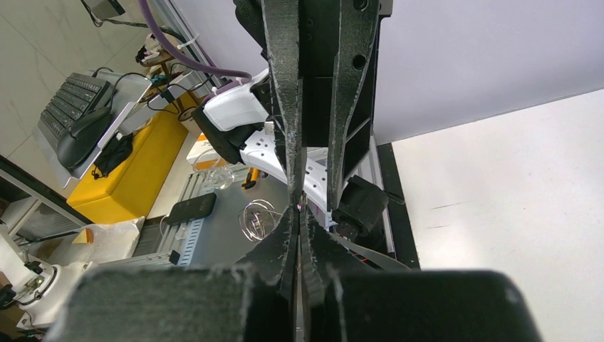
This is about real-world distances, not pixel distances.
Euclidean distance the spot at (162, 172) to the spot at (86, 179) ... 51.2 cm.
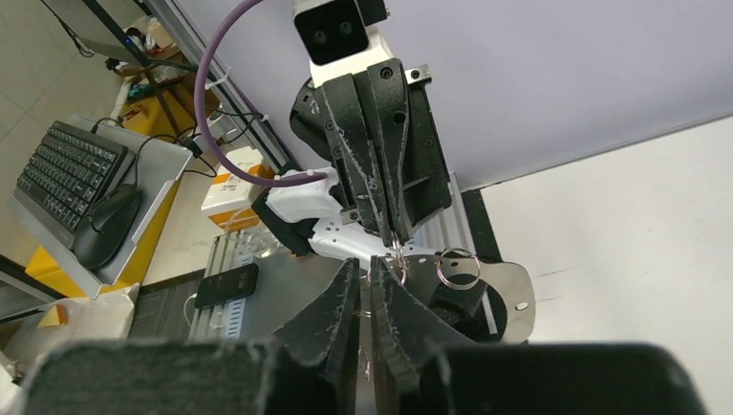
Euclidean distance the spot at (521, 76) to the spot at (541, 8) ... 10.8 cm.
